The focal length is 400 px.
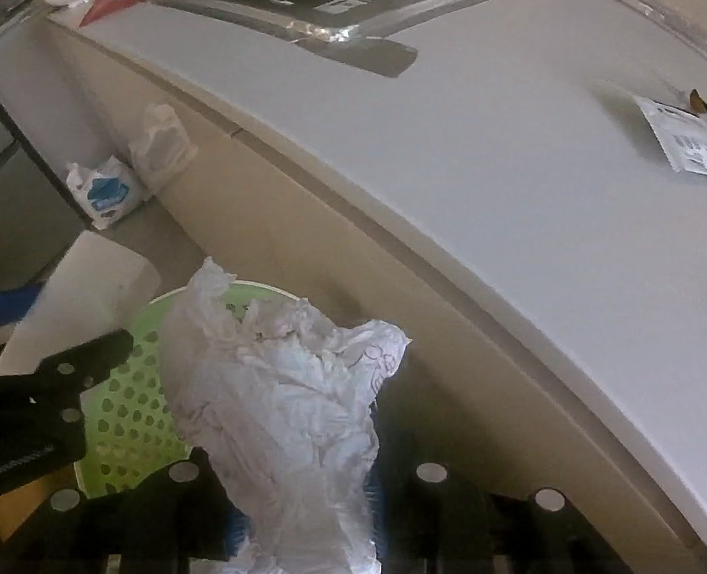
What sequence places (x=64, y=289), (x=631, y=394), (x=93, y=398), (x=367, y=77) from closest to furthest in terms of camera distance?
(x=631, y=394) → (x=64, y=289) → (x=367, y=77) → (x=93, y=398)

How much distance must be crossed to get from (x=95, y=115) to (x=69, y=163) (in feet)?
0.655

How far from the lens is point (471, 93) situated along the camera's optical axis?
21.9 cm

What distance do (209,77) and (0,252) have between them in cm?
139.1

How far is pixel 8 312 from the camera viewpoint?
0.492 ft

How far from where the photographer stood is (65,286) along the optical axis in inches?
6.52

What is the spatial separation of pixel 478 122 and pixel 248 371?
18.8 cm

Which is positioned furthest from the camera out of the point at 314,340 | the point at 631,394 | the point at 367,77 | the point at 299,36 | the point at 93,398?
the point at 93,398

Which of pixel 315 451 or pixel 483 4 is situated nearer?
pixel 315 451

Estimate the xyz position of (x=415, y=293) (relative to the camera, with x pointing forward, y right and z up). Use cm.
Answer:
(23.8, 3.8, -0.4)

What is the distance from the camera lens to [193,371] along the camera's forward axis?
0.095 meters

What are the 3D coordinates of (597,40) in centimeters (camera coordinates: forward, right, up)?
(28.0, 25.2, 24.3)

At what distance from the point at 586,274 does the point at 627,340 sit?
36 millimetres

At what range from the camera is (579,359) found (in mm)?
140

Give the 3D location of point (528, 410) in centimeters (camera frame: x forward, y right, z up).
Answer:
(21.2, 10.6, -7.2)

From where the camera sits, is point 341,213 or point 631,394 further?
point 341,213

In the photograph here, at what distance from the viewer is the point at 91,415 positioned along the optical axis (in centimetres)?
29.2

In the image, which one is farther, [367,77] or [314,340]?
[367,77]

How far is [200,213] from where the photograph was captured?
69.6 centimetres

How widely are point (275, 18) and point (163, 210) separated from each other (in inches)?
47.37

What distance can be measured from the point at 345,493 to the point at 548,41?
1.191 feet

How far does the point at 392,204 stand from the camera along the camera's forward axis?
177 mm

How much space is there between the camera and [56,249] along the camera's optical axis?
120.9 cm
